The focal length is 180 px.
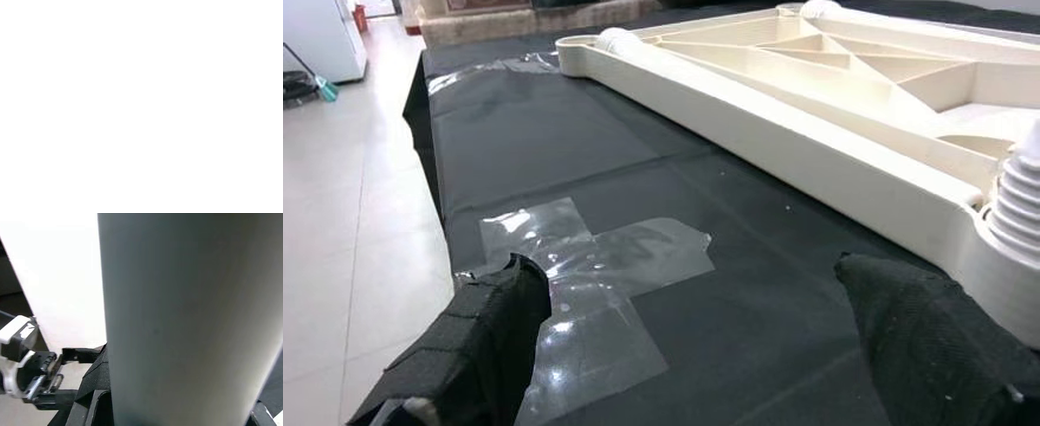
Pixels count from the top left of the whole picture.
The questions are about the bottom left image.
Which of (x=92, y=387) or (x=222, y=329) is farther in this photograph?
(x=92, y=387)

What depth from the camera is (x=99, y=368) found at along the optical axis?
0.072 m

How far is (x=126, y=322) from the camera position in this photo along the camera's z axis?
1.98 inches

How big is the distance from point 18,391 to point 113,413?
213mm

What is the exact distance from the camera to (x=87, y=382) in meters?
0.068

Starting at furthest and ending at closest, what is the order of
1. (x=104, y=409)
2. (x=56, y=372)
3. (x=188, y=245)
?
(x=56, y=372) > (x=104, y=409) > (x=188, y=245)

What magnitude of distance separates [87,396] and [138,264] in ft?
0.161

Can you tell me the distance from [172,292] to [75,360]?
256 mm

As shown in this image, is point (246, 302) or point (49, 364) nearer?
point (246, 302)

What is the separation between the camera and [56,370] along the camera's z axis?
244 millimetres

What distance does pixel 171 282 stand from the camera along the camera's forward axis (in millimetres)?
41

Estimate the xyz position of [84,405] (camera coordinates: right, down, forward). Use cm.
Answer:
(-1.9, 3.0, 6.2)

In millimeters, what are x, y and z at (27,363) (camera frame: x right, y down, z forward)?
(-144, 57, 227)

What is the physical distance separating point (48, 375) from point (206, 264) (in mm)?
252

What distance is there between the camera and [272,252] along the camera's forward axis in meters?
0.039

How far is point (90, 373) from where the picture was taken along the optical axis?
7.2 cm

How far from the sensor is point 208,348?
4.6 cm
